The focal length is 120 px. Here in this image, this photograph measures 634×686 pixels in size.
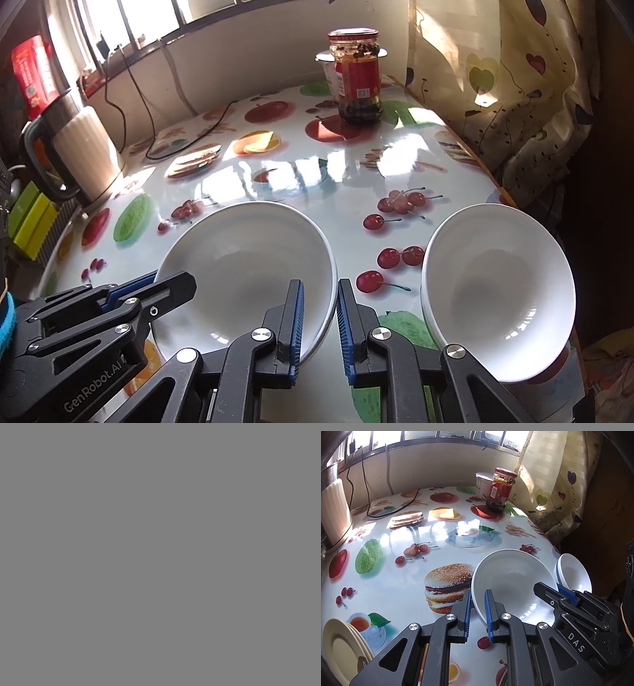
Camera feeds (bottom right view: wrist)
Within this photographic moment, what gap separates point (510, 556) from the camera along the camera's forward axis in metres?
0.15

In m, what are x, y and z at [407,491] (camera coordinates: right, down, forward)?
(-0.271, -0.278, 0.352)

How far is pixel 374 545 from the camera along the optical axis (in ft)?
0.62

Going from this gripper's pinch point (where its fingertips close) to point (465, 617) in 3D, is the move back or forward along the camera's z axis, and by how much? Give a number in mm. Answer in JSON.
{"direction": "back", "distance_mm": 52}

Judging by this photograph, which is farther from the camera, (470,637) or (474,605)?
(470,637)

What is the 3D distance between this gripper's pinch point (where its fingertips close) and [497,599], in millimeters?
36

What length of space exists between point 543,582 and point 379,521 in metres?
0.39

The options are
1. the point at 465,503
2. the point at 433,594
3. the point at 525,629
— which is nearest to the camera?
the point at 525,629

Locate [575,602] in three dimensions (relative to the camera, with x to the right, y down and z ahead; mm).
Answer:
(122, 49, 104)

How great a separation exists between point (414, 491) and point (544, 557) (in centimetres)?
48.7

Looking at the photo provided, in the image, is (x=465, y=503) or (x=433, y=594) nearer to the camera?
(x=433, y=594)

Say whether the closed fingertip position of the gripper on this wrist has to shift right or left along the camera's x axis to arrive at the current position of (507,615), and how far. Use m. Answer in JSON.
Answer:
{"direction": "right", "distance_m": 0.022}

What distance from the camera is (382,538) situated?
0.673 ft

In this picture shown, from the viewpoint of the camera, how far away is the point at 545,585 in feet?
0.42

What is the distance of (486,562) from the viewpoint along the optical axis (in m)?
0.14

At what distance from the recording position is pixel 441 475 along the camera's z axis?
38.4cm

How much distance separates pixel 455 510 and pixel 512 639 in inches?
12.83

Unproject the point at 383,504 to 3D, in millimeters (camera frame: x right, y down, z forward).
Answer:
(-318, -199, 283)

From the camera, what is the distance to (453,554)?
21.8 cm

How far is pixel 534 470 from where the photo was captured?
13.36 inches

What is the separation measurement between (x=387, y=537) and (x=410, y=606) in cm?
16.8

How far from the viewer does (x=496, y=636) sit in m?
0.06

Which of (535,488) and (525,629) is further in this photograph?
(535,488)

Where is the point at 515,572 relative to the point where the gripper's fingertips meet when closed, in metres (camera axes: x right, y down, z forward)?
(0.054, -0.021, 0.027)

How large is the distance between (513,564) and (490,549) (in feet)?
0.32

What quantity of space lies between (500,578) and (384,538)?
25.3 centimetres

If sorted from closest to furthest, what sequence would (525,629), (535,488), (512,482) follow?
(525,629), (512,482), (535,488)
